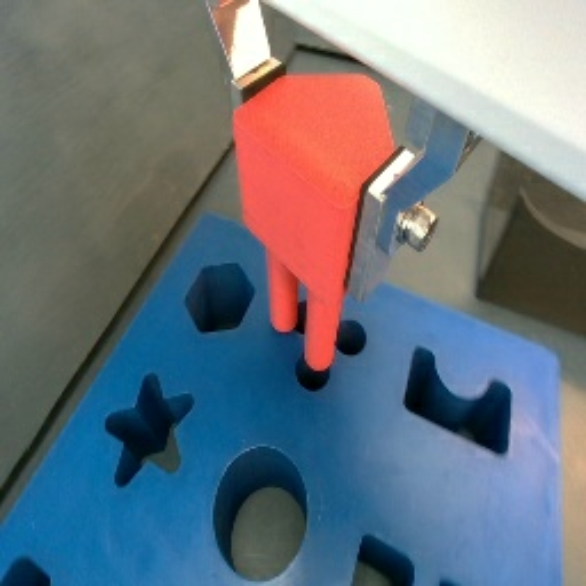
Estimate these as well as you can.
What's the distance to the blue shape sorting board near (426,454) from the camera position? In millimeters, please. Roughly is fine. 170
